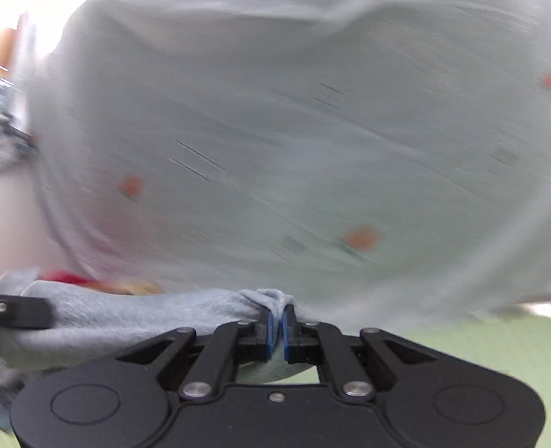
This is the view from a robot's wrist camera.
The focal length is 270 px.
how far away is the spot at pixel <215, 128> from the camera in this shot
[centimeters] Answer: 42.5 centimeters
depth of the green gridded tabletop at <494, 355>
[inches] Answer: 13.0 inches
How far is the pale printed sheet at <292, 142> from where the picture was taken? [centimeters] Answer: 40.8 centimeters
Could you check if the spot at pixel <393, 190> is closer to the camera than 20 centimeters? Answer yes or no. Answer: No
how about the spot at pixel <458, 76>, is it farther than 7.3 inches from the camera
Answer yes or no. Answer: Yes
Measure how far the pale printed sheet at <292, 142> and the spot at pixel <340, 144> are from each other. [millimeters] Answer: 73 millimeters
